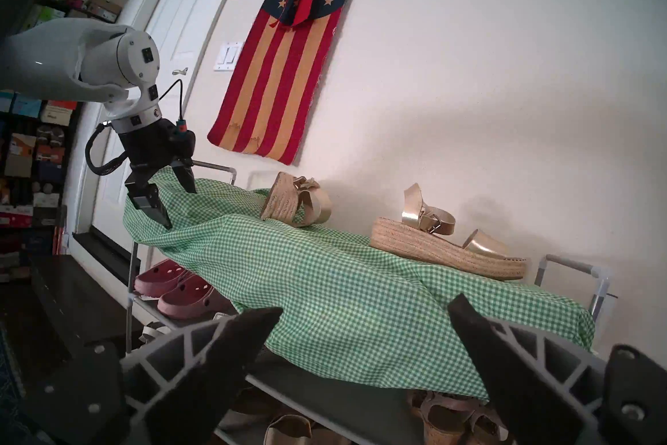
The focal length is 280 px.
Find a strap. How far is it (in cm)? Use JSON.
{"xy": [322, 438], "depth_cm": 52.0}
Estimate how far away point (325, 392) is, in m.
0.49
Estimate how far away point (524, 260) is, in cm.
40.5
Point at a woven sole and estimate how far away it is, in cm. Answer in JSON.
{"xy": [391, 236], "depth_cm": 43.4}
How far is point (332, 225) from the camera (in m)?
0.75
